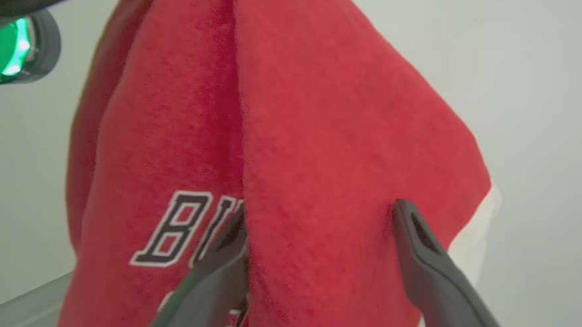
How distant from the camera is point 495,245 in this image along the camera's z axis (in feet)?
1.613

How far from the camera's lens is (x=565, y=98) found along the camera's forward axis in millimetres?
365

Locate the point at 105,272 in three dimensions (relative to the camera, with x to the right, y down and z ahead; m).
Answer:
(-0.055, 0.033, 0.103)

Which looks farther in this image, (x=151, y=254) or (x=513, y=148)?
(x=513, y=148)

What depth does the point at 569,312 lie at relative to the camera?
447 millimetres

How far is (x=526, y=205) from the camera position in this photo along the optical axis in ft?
1.443

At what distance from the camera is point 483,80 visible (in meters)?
0.425

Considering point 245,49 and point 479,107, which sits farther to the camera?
point 479,107

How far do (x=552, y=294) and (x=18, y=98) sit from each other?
2.916 feet

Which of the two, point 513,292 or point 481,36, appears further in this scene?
point 513,292

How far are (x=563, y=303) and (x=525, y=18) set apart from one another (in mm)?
429

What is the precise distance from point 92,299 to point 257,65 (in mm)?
85

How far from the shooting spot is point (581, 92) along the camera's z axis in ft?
1.156

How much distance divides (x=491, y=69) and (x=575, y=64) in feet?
0.318

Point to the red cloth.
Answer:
(308, 122)

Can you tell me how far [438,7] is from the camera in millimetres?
433

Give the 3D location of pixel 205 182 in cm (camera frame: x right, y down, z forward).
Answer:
(-2.6, 0.6, 10.5)

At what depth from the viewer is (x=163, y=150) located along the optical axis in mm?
99
